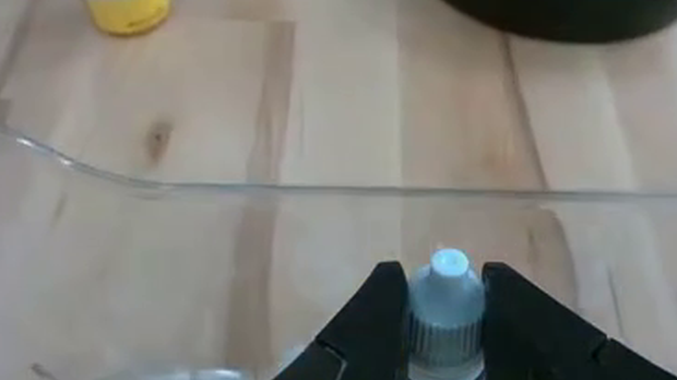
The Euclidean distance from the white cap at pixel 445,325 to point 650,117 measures 7.2 in.
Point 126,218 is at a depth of 8.5 in.
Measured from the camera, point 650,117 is 9.1 in away.
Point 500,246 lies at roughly 8.0 in from the camera.
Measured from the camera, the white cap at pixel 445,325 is 3.7 in away.
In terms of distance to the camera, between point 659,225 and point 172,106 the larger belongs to point 172,106.
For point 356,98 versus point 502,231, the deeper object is point 356,98.
